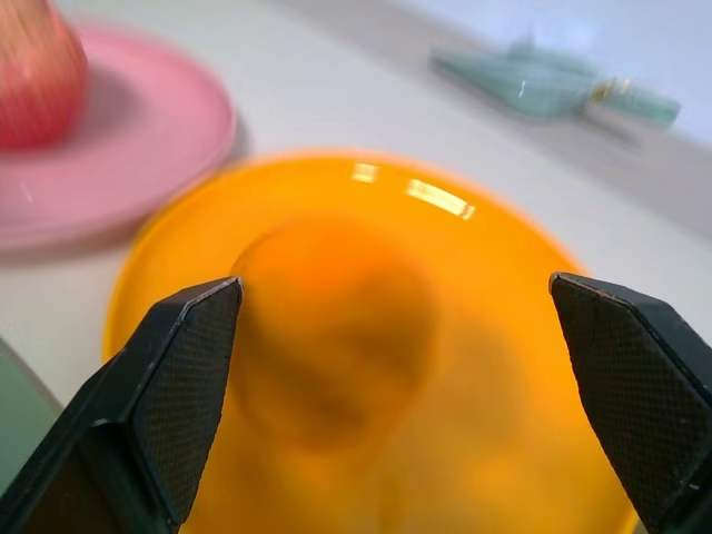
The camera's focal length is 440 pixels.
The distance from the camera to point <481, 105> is 37.7 cm.
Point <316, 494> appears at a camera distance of 12.2 cm.
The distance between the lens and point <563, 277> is 9.6 cm.
